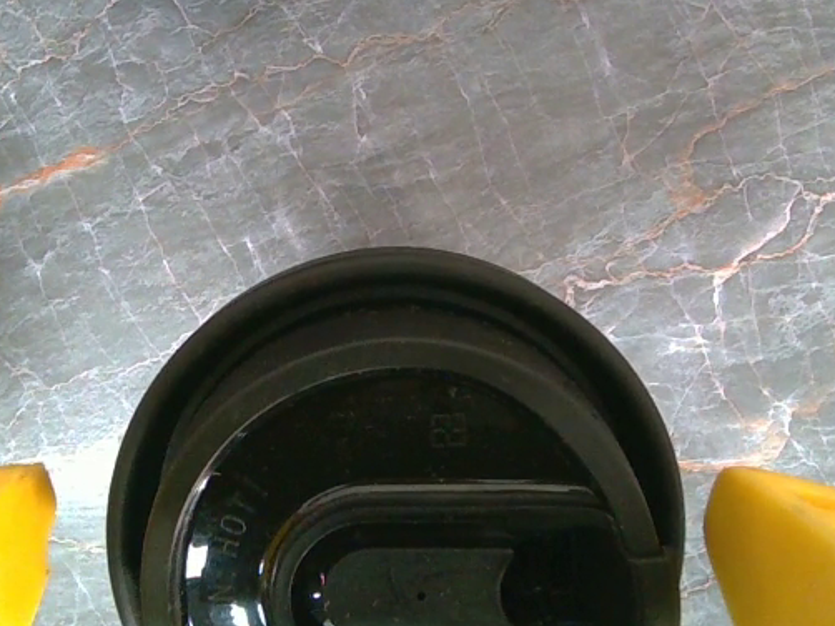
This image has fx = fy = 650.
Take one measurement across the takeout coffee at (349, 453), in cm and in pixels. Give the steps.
True span ≈ 8.4 cm
Endpoints: (118, 453), (672, 453)
Span in the image = 672 - 118 = 554 px
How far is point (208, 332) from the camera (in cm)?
9.9
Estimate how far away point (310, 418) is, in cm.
8.3
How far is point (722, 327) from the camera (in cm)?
20.9
